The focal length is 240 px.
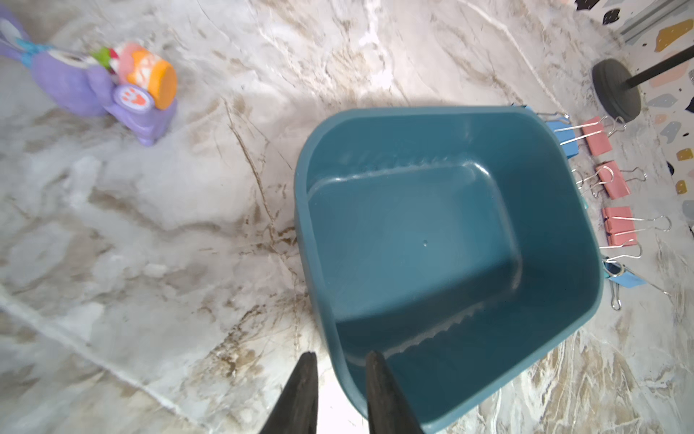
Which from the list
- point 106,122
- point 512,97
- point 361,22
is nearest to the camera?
point 106,122

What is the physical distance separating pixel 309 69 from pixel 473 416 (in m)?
0.308

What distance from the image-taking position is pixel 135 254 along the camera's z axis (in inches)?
5.52

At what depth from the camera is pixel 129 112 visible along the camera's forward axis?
0.125 meters

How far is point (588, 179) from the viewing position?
0.353 metres

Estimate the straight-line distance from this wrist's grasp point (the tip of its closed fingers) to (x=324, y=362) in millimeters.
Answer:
84

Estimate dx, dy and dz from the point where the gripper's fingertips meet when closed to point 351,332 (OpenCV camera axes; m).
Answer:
(0.005, 0.022, 0.079)

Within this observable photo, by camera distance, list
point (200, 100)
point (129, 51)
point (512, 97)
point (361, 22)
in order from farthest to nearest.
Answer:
point (512, 97) → point (361, 22) → point (200, 100) → point (129, 51)

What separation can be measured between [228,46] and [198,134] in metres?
0.075

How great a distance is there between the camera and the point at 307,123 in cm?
19.9

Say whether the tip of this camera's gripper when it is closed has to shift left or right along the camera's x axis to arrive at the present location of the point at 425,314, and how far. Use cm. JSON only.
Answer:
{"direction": "right", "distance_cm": 6.7}

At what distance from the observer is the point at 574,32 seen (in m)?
0.435

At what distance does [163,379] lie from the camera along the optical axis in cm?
13.4

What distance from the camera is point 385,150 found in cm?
18.6

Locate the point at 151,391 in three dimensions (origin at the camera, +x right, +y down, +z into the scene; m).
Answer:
(-0.104, 0.085, 0.131)

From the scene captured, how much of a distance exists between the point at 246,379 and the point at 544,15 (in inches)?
24.54

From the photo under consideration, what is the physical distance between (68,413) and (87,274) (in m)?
0.062

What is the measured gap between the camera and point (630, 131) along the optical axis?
0.441 metres

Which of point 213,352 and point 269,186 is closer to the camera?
point 213,352

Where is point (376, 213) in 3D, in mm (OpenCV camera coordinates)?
(27, -8, 203)

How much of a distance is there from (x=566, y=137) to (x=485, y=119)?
0.213 metres

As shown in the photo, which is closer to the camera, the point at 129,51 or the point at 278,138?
the point at 129,51

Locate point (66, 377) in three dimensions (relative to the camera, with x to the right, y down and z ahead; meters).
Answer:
(-0.138, 0.071, 0.121)

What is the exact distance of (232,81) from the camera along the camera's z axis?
183mm

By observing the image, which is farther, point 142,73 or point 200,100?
point 200,100

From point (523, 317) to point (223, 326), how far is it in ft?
0.746

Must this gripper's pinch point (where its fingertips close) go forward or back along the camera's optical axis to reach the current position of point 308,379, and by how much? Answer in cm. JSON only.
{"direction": "back", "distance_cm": 1.8}
